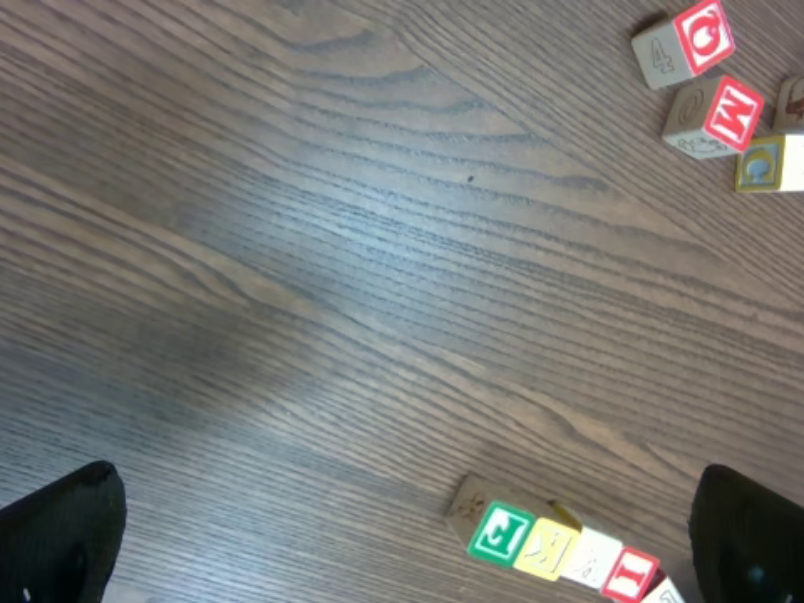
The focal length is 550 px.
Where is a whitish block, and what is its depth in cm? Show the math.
Location: (784, 159)
Opposite edges: (781, 134), (781, 191)
Span in the image = 191 - 134 = 57 px
Physical span ≈ 3.1 cm
Depth = focal length * physical span / span in the image = 550 * 3.1 / 57 = 29.9 cm
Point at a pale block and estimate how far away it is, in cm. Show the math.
Location: (712, 118)
Opposite edges: (676, 99), (751, 136)
Span in the image = sqrt((751 - 676)^2 + (136 - 99)^2) = 84 px
Physical span ≈ 4.3 cm
Depth = focal length * physical span / span in the image = 550 * 4.3 / 84 = 28.2 cm
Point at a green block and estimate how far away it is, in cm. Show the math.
Location: (505, 528)
Opposite edges: (488, 560), (514, 507)
Span in the image = sqrt((514 - 488)^2 + (560 - 507)^2) = 59 px
Physical span ≈ 2.9 cm
Depth = focal length * physical span / span in the image = 550 * 2.9 / 59 = 27.0 cm
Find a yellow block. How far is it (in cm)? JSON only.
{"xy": [545, 553], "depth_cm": 28.1}
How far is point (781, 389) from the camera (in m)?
0.356
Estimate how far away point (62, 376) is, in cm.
23.1
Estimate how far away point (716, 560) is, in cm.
8.6
